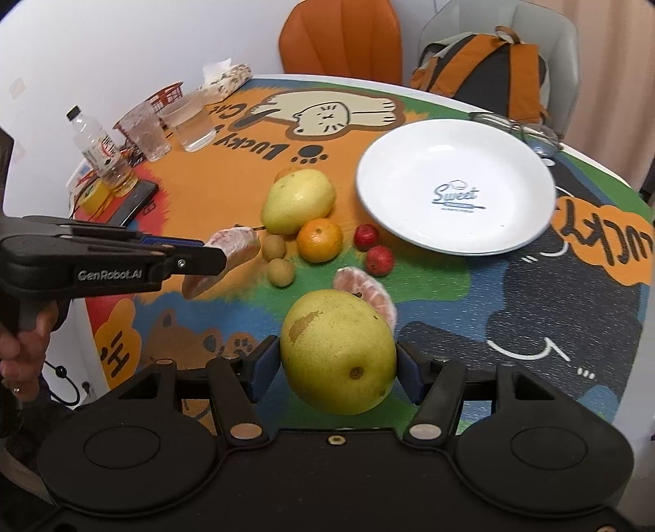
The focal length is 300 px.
[INFO] deeper of the spot at column 380, row 274 and the spot at column 546, row 153: the spot at column 546, row 153
[INFO] distance camera to the spot at column 461, row 216: 28.2 centimeters
[INFO] the spot at column 289, row 212 to the spot at column 347, row 315 dist: 18.0 centimeters
[INFO] sensor-to-spot at column 132, row 185 distance: 51.5 centimeters
[INFO] Euclidean the spot at column 501, row 346–the spot at column 132, row 185: 67.6 centimeters
